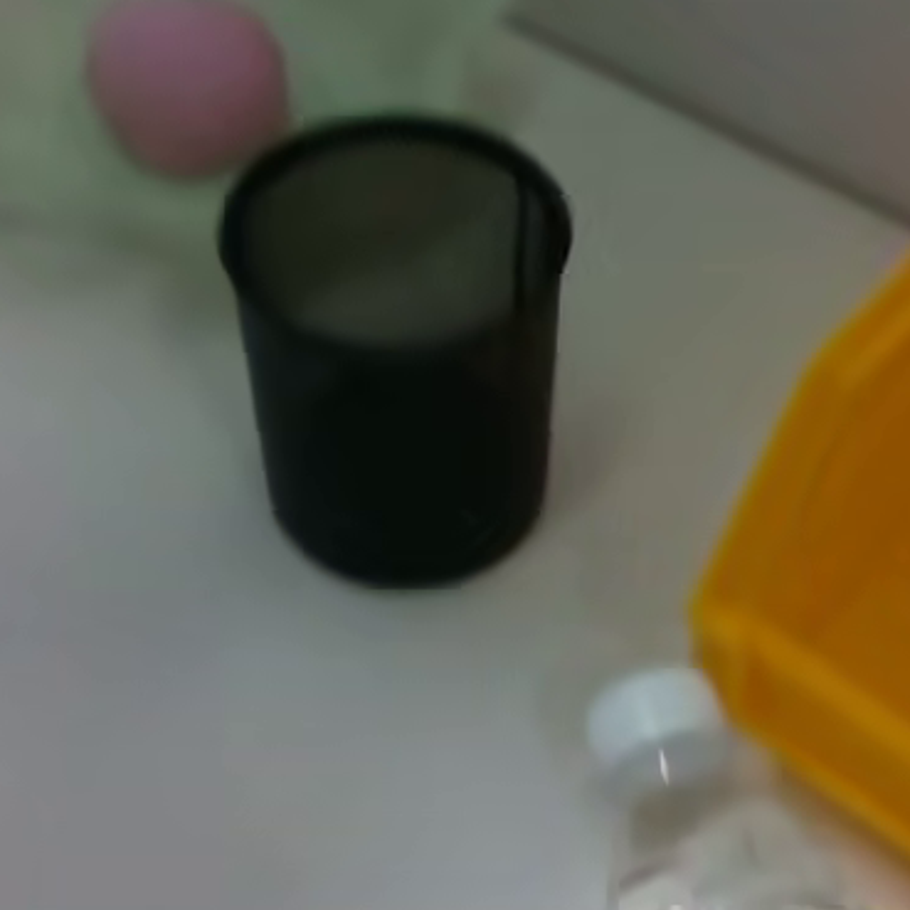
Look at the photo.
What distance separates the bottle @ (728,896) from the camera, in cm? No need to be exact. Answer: 35 cm
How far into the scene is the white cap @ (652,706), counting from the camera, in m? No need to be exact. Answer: 0.35 m
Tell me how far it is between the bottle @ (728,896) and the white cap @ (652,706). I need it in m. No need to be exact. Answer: 0.05 m
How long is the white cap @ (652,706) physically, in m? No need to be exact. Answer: 0.03 m
